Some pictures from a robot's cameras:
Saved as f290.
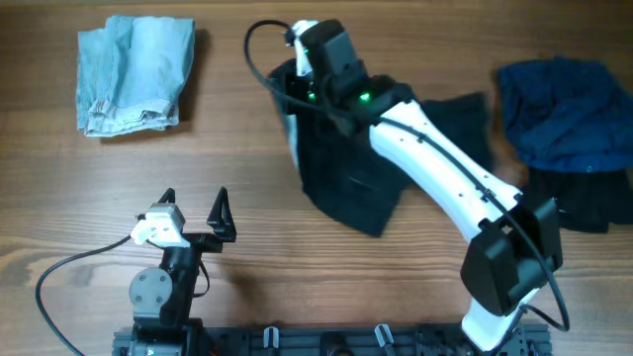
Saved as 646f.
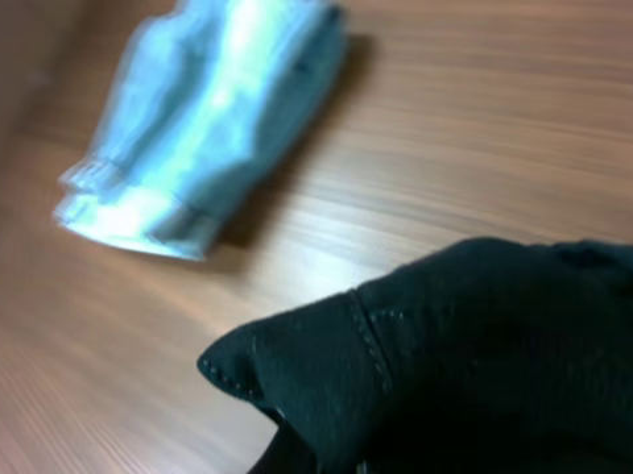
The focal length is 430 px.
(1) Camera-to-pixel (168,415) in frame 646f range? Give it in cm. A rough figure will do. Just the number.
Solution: 36
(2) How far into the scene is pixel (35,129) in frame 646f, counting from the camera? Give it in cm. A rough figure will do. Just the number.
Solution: 61
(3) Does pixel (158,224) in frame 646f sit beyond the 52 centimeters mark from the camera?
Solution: No
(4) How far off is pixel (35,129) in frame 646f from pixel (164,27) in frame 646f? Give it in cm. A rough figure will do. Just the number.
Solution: 27
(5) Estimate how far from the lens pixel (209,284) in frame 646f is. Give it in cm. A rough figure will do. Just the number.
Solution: 39
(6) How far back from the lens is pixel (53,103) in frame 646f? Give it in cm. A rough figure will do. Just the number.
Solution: 61
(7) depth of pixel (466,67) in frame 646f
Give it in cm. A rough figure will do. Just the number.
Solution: 34
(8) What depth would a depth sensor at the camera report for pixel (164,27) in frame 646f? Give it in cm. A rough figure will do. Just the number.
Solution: 48
